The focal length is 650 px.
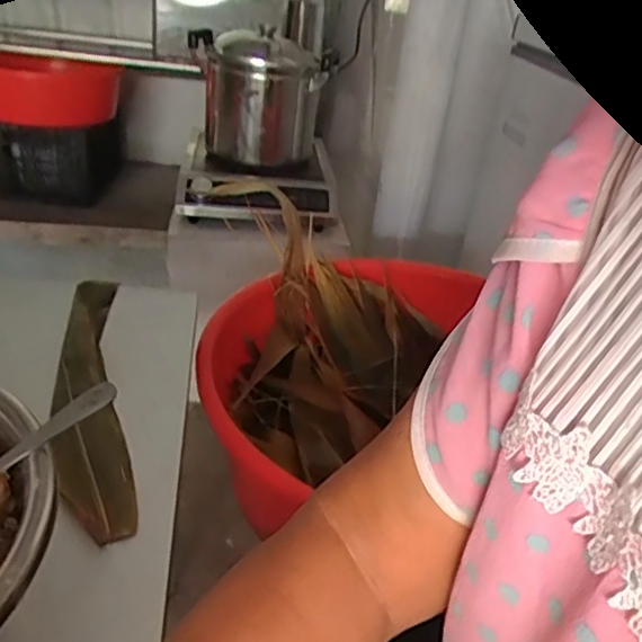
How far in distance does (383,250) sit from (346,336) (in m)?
0.47

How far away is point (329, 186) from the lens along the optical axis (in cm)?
135.1

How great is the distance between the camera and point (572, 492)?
0.21m

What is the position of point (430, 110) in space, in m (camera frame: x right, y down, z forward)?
(0.224, -0.428, 1.320)

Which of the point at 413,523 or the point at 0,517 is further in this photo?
the point at 0,517

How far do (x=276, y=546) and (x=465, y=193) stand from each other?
51.15 inches

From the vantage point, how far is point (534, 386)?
21.5 cm

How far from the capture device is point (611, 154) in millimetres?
213

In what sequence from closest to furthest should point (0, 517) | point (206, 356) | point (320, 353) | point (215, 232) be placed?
point (0, 517) → point (206, 356) → point (320, 353) → point (215, 232)

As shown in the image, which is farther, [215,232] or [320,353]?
[215,232]

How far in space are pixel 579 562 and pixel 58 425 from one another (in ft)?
0.95

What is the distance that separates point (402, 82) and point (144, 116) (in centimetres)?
143.2

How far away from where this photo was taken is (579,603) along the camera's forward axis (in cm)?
20.9

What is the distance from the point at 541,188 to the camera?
0.22 m

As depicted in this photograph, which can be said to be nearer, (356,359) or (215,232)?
(356,359)

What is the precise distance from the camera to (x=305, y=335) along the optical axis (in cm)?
91.4

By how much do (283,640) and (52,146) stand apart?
6.606 ft

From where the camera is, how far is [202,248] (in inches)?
47.17

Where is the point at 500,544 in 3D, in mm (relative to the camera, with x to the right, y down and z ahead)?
(65, 81, 236)

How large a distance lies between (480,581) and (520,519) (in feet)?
0.13

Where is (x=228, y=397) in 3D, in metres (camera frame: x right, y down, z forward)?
(-0.117, 0.096, 0.815)

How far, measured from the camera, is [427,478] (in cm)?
26.9

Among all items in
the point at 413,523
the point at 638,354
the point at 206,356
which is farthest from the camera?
the point at 206,356
